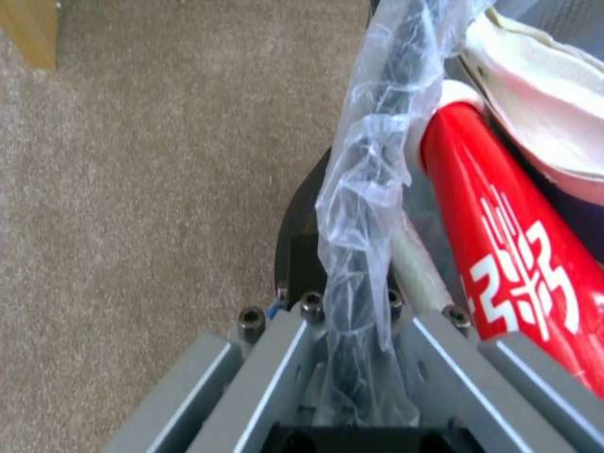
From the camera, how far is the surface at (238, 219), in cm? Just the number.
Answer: 39.9
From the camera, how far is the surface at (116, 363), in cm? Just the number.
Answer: 33.6
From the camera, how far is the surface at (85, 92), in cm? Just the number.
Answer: 37.9
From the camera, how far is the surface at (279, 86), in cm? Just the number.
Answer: 44.9
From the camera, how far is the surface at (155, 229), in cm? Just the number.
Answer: 37.1
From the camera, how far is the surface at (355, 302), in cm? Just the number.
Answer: 10.0
